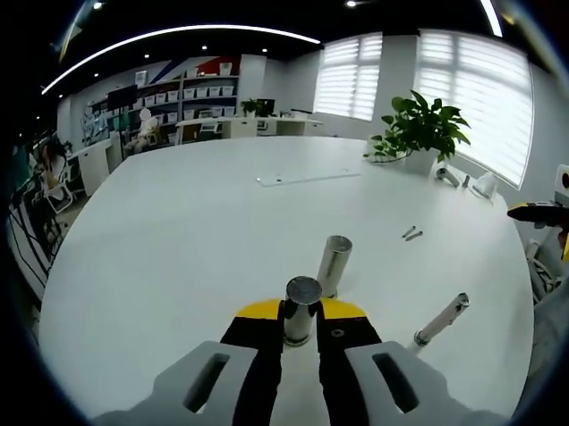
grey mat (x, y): Not found.
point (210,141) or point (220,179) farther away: Point (210,141).
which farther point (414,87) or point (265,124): Point (265,124).
